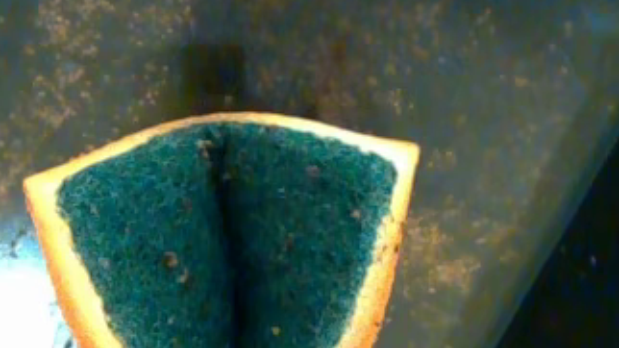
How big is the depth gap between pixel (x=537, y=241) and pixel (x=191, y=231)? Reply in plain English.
Subtracting the depth of pixel (x=191, y=231) from that of pixel (x=537, y=241) gives 10.5cm.
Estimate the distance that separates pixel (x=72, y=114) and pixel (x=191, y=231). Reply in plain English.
The straight-line distance between pixel (x=72, y=114) and pixel (x=191, y=231) is 9.1cm.
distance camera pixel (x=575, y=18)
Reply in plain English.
Pixel (x=575, y=18) lies at roughly 18.6cm from the camera.
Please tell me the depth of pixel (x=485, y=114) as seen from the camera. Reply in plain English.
The range from the camera to pixel (x=485, y=114) is 18.5cm.
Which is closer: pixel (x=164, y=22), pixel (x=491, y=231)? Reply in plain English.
Of pixel (x=164, y=22) and pixel (x=491, y=231), the lower depth value goes to pixel (x=164, y=22).
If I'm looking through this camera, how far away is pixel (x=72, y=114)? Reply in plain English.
Pixel (x=72, y=114) appears at a camera distance of 16.2cm.
